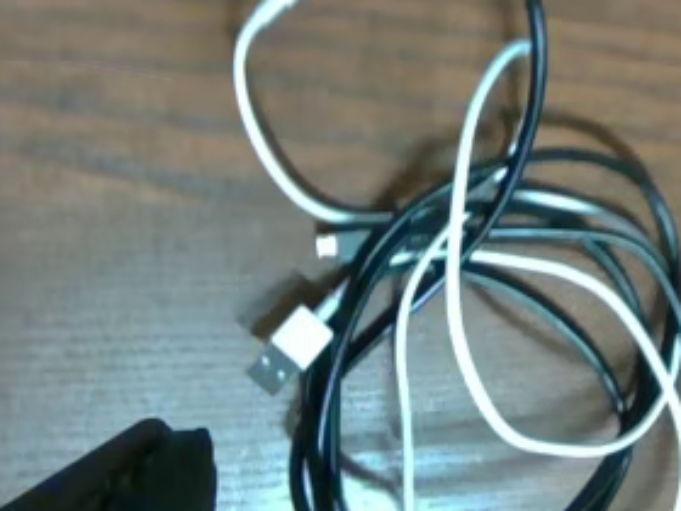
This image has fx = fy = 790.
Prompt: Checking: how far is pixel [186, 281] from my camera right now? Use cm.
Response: 25.1 cm, roughly.

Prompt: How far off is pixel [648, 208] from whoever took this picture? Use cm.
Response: Maybe 25.9 cm.

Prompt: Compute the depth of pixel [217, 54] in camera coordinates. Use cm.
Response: Somewhere near 24.0 cm.

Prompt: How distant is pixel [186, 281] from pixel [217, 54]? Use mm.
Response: About 68 mm.

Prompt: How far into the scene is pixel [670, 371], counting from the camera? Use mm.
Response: It's 263 mm away.

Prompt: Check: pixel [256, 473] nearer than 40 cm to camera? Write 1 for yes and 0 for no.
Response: 1

